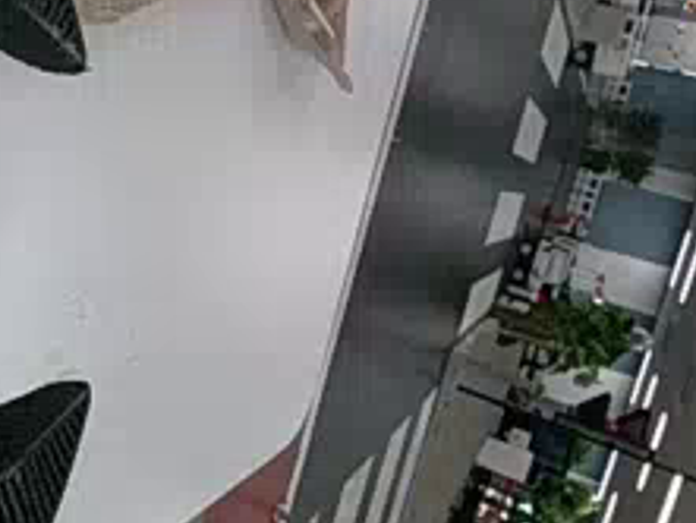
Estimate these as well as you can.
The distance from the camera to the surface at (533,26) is 557.9 cm.
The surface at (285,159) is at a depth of 41.7 cm.
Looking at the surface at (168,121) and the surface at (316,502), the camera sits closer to the surface at (168,121).
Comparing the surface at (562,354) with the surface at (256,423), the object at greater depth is the surface at (562,354).
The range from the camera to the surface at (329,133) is 46.4 cm.
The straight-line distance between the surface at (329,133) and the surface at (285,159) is 5.9 cm.
